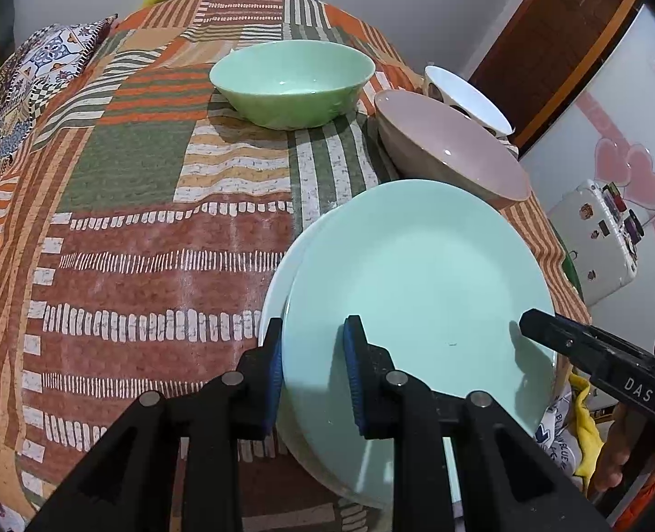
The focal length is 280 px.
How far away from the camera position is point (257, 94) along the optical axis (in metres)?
0.160

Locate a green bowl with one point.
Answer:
[293, 81]

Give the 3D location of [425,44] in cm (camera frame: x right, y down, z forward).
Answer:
(70.9, -153.3, 140.9)

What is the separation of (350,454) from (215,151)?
0.699 ft

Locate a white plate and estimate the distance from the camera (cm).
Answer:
(279, 278), 13.5 cm

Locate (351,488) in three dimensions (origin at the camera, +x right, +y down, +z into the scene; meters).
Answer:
(0.010, 0.090, 0.086)

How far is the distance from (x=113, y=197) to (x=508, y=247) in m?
0.282

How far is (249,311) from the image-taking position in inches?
5.98

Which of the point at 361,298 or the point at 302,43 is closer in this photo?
the point at 361,298

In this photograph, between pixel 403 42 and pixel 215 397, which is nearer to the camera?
pixel 215 397

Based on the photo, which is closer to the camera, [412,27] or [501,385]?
[501,385]

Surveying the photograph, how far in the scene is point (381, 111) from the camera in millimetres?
179

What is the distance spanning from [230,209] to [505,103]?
2.216 m

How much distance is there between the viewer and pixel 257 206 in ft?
0.567

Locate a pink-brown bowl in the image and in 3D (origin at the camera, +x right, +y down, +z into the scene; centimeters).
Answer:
(449, 147), at (12.6, -12.0, 24.7)

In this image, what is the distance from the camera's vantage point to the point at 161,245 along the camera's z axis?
0.150 metres

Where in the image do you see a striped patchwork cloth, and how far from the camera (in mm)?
(135,243), 146 mm

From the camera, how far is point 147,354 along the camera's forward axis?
0.125 metres

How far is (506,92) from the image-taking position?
142.9 cm

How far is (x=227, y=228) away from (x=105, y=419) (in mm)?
140

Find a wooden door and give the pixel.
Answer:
(559,42)

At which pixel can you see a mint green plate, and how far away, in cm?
(417, 288), 14.7 cm

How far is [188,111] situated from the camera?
204mm
